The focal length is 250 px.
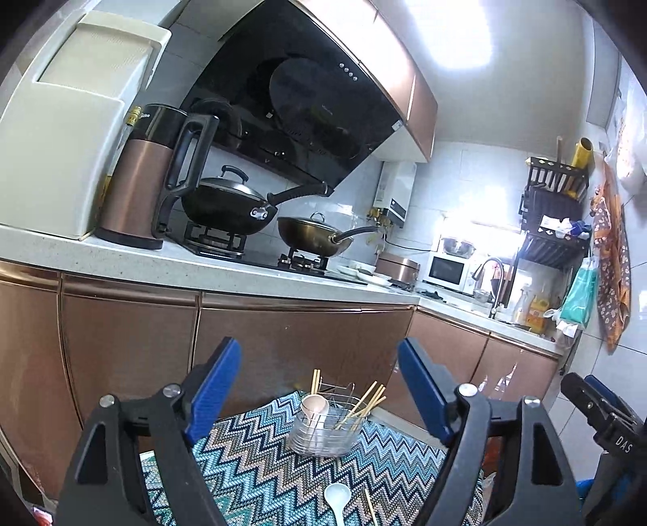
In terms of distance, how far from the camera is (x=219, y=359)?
0.309 ft

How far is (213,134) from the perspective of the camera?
35.9 centimetres

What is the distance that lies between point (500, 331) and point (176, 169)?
1379mm

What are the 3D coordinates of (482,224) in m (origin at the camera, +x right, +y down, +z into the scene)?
(1.205, -0.354, 1.539)

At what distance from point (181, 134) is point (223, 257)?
0.28 metres

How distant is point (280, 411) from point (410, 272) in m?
1.35

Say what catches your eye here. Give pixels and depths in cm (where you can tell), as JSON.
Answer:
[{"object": "white spoon", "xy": [337, 500]}, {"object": "copper-coloured cabinets", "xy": [133, 340], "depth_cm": 32.0}, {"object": "wire utensil holder", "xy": [324, 430]}, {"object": "zigzag tablecloth", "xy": [259, 465], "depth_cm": 35.7}, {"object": "single chopstick", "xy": [370, 505]}, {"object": "pale pink spoon", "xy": [315, 406], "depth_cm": 44.3}]

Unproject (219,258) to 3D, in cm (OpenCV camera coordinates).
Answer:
(-22.3, -3.1, 52.2)

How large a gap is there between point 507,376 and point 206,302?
1.32 metres

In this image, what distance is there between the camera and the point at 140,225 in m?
0.33

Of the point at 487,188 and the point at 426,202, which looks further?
the point at 426,202

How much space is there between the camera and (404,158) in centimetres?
146.5

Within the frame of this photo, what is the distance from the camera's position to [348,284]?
0.79 m

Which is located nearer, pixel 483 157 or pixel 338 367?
pixel 338 367

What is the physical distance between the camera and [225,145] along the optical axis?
831 mm

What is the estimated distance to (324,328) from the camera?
2.300ft

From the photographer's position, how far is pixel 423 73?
107.4 centimetres
